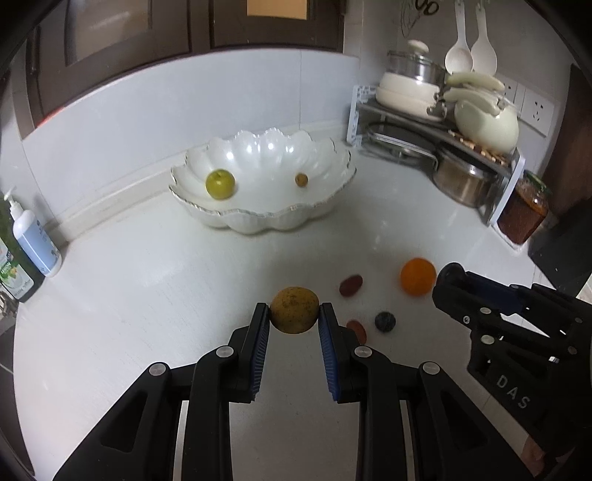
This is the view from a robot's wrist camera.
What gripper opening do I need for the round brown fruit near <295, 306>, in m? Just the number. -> 0.025
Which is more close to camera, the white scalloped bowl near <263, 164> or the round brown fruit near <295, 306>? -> round brown fruit
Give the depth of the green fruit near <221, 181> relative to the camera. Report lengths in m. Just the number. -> 0.324
